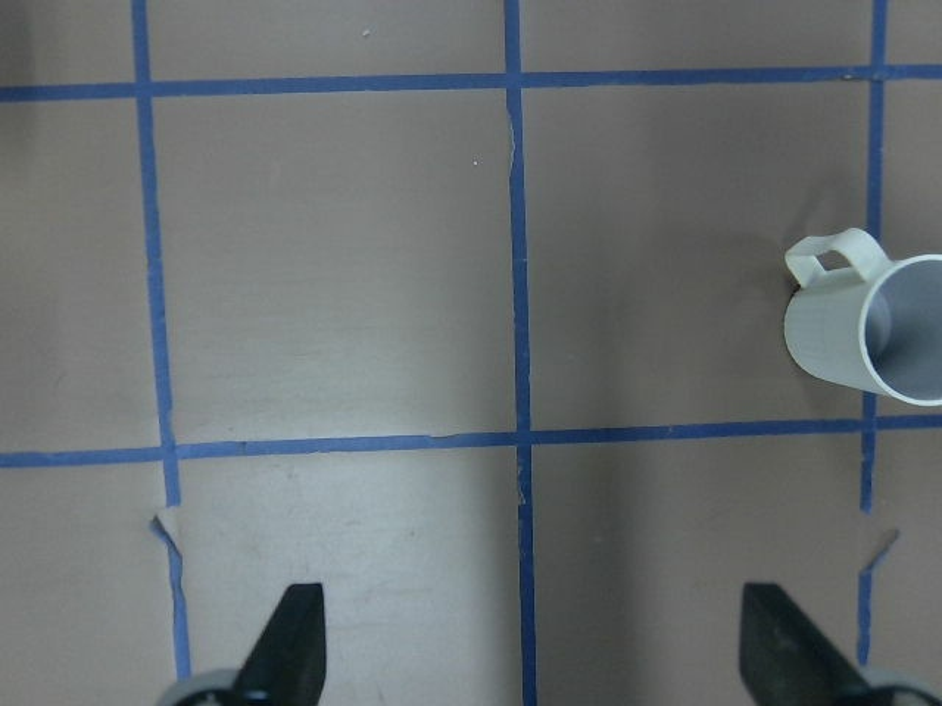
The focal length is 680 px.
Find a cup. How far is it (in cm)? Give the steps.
Pixel: (851, 322)
Edge pixels: (863, 231), (863, 389)
Apparent size = 389 - 231 = 158 px
Actual size: about 9.0 cm
Distance = focal length * actual size / apparent size = 680 * 9.0 / 158 = 38.7 cm
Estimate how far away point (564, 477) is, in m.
0.471
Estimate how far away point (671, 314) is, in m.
0.465
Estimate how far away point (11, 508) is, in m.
0.461
